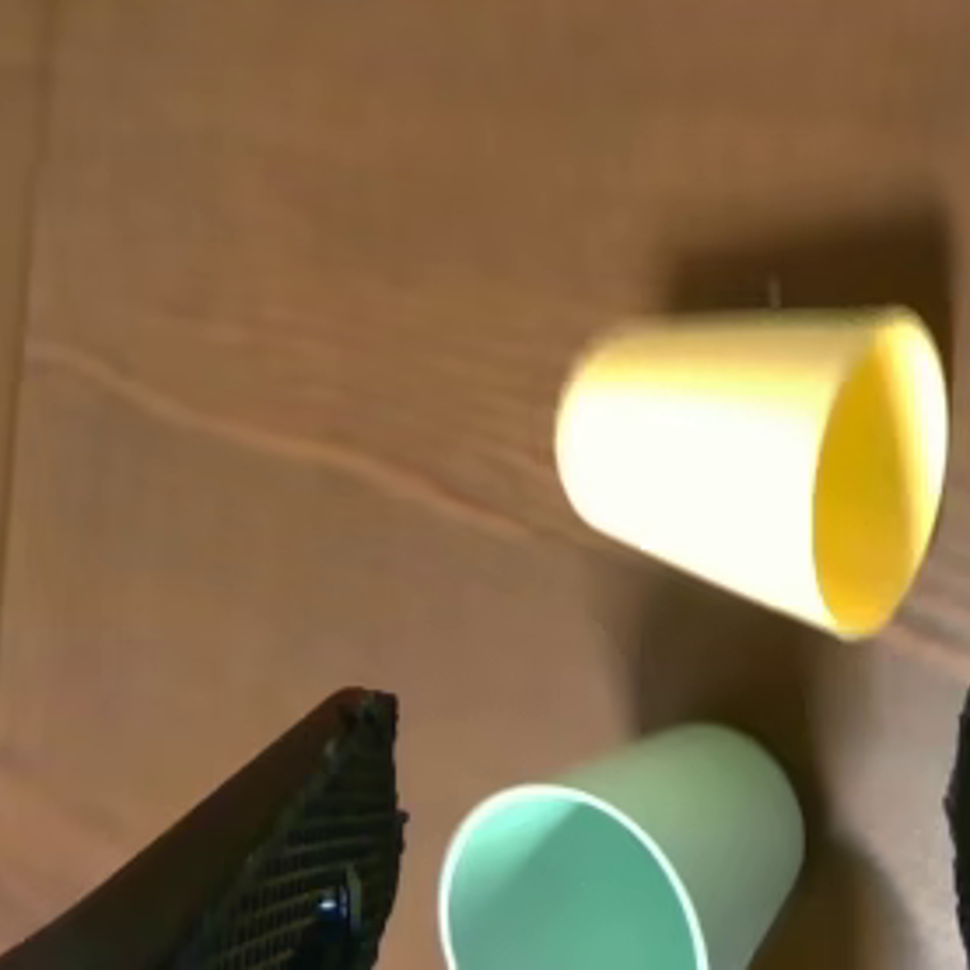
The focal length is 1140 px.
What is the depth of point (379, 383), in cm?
41.6
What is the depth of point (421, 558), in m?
0.406
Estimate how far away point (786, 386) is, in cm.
26.4
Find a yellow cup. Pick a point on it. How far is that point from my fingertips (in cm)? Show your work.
Where the fingertips would meet: pixel (637, 745), depth ≈ 9.5 cm
Yellow cup: pixel (754, 428), depth ≈ 26.2 cm
Forward = object depth − fingertip depth = 26.2 − 9.5 = 16.7 cm
Right of the fingertips ≈ 2.5 cm
Down from the fingertips ≈ -1.4 cm
Straight-line distance = √(forward² + right² + down²) = √(16.7² + 2.5² + (-1.4)²) = 16.9 cm
